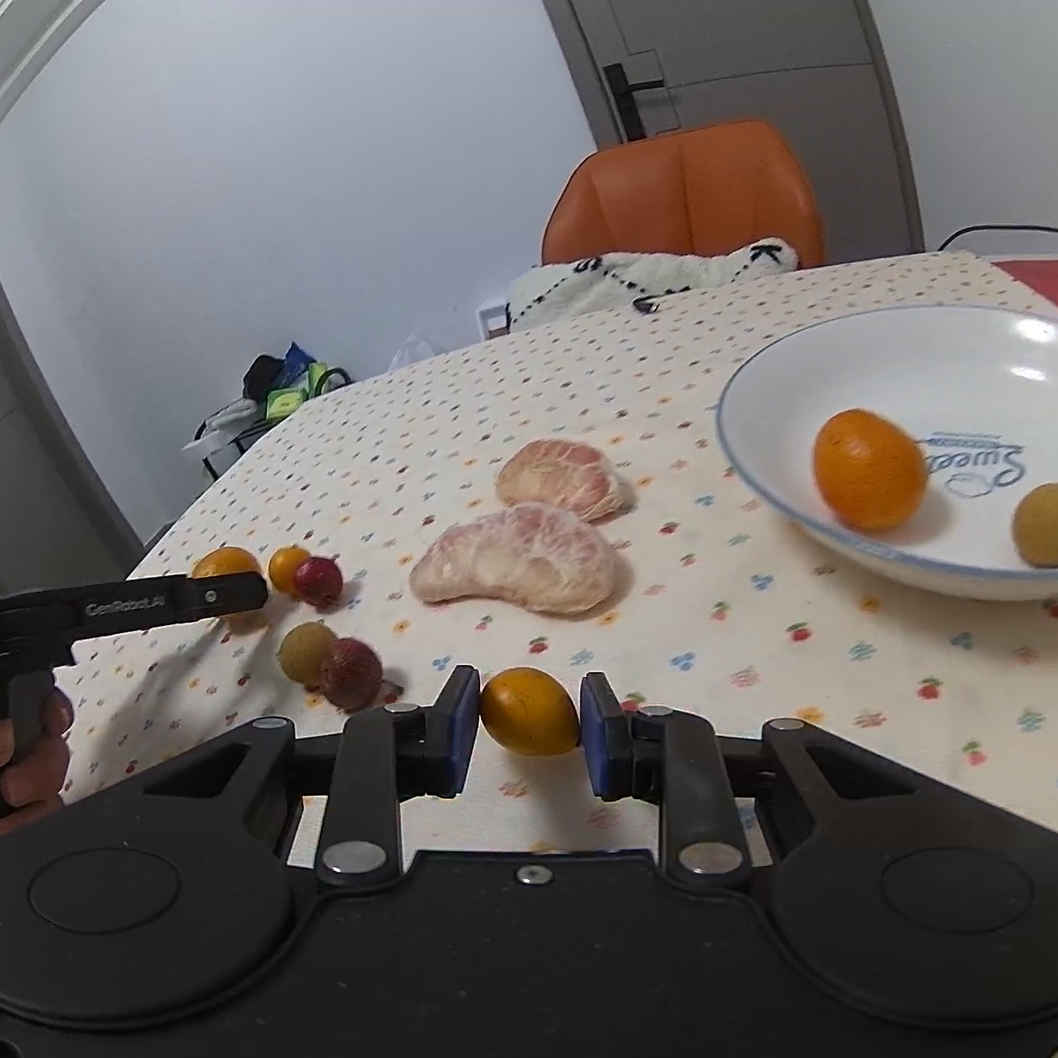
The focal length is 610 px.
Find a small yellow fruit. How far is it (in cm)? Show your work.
Pixel: (527, 714)
Opposite edges: (529, 668), (529, 754)
Span in the image = 754 - 668 = 86 px
Actual span ≈ 1.9 cm
Depth = focal length × actual span / span in the image = 610 × 1.9 / 86 = 13.5 cm
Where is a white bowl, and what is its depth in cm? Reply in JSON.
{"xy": [1012, 402], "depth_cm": 21.0}
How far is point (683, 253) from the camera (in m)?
0.901
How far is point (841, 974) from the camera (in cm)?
3.6
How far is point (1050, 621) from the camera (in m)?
0.136
